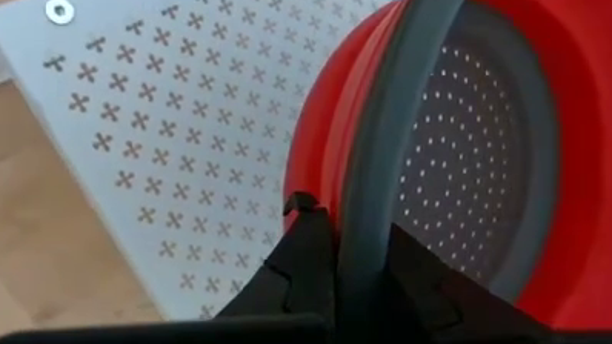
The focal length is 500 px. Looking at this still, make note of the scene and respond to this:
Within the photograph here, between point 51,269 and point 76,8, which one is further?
point 51,269

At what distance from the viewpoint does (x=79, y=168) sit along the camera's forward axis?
17.3cm

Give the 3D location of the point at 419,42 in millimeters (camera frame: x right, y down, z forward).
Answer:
(19, -21, 81)

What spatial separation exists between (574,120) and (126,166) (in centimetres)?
16.2

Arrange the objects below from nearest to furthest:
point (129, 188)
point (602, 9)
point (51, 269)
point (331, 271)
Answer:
point (331, 271) < point (602, 9) < point (129, 188) < point (51, 269)

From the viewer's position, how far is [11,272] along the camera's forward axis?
0.926 feet

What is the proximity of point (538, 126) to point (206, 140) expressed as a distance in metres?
0.125

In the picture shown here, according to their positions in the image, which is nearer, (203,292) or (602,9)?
(602,9)

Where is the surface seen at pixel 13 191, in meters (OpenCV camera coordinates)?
(-0.167, 0.011, 0.280)

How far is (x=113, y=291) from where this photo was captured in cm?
31.7

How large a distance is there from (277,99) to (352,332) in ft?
0.496

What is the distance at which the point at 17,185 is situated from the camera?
11.09 inches

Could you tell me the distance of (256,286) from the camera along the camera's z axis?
0.070 meters

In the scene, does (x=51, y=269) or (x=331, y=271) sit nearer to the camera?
(x=331, y=271)

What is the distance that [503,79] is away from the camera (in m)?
0.165

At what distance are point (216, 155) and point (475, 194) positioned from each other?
0.101 m

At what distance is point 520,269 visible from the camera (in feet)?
0.590

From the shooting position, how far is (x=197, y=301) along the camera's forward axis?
202 mm

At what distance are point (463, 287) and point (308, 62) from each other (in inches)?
6.82

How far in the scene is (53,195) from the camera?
0.293 m

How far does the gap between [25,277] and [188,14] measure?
193 millimetres

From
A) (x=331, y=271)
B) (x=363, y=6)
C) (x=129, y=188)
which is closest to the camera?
(x=331, y=271)

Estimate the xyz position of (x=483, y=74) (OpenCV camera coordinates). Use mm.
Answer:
(57, -32, 160)
